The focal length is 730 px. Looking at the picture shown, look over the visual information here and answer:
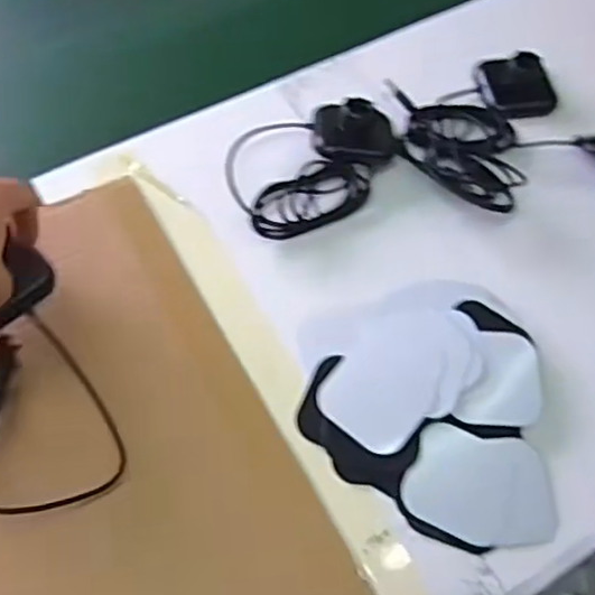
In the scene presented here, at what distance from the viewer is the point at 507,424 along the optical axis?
0.431 meters

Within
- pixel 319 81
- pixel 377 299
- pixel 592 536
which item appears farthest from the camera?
pixel 319 81

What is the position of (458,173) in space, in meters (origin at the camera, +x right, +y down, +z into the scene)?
(0.112, -0.086, 0.505)

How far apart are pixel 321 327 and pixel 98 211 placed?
0.559 ft

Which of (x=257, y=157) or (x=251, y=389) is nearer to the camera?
(x=251, y=389)

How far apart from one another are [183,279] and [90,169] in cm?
10.9

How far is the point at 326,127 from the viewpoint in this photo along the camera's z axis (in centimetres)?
52.2

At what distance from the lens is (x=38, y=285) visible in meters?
0.441

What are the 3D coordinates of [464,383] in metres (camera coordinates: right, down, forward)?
(0.098, 0.051, 0.437)

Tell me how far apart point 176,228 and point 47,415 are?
0.147 metres

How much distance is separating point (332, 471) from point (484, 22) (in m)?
0.403

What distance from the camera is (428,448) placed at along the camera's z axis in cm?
42.7

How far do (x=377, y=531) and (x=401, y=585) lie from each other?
0.029 metres

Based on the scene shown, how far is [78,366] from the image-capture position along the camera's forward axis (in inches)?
17.15

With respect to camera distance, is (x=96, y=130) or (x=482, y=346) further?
(x=96, y=130)

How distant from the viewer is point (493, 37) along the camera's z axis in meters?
0.597

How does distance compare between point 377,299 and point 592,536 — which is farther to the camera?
point 377,299

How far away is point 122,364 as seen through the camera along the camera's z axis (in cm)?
44.0

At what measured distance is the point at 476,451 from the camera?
429 mm

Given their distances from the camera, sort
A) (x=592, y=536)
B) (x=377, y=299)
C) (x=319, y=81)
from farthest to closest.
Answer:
(x=319, y=81), (x=377, y=299), (x=592, y=536)

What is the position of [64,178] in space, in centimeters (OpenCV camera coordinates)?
(-16.1, -8.2, 49.7)

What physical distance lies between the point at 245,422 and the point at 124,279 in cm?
12.6

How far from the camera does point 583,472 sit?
44.1cm
